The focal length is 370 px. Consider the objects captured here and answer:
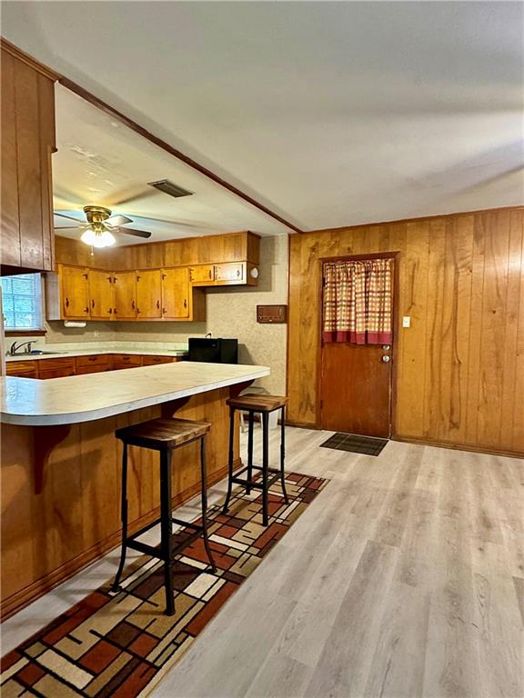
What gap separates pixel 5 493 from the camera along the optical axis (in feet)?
5.58

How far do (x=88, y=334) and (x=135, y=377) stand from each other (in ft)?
14.2

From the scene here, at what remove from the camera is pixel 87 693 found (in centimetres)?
135

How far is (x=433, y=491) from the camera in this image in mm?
3031

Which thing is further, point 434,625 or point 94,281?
point 94,281

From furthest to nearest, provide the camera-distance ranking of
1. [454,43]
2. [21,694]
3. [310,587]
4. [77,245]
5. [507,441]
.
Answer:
1. [77,245]
2. [507,441]
3. [310,587]
4. [454,43]
5. [21,694]

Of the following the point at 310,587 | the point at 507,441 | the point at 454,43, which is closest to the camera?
the point at 454,43

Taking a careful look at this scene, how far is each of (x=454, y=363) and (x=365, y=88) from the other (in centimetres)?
306

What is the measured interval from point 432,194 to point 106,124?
277 cm

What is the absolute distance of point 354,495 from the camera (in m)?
2.93

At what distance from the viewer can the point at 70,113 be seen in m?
2.13

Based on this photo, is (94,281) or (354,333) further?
(94,281)

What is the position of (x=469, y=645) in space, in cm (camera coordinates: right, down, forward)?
(88, 126, 157)

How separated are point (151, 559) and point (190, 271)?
157 inches

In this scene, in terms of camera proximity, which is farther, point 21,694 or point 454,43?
point 454,43

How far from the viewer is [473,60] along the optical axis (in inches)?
67.2

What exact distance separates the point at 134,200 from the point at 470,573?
3954 millimetres

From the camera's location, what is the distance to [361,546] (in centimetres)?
226

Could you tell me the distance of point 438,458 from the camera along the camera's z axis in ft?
12.5

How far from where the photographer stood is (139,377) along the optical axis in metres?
2.38

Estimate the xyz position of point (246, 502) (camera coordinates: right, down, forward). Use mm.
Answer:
(-113, 1158, 2812)

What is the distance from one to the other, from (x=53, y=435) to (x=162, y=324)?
4525 mm

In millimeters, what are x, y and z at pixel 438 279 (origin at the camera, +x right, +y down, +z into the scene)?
(1936, -765, 4094)
